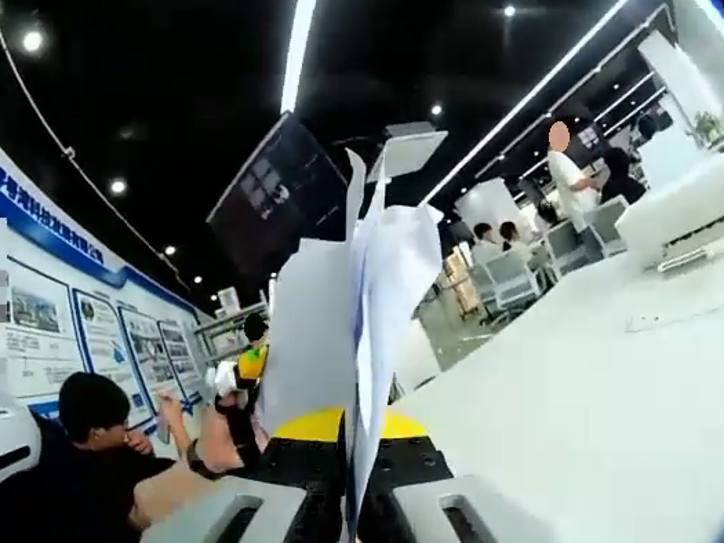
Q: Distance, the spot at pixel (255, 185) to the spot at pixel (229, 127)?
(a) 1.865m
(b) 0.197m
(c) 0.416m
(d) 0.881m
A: (a) 1.865m
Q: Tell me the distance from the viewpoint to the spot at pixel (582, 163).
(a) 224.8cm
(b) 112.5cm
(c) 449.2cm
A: (a) 224.8cm
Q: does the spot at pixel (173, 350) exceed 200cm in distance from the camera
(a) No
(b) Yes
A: (b) Yes
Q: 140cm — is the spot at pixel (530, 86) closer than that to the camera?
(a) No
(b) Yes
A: (a) No
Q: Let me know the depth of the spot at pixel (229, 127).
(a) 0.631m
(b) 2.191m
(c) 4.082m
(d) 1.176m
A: (b) 2.191m
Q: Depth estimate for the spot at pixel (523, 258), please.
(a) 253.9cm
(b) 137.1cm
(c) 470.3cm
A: (a) 253.9cm
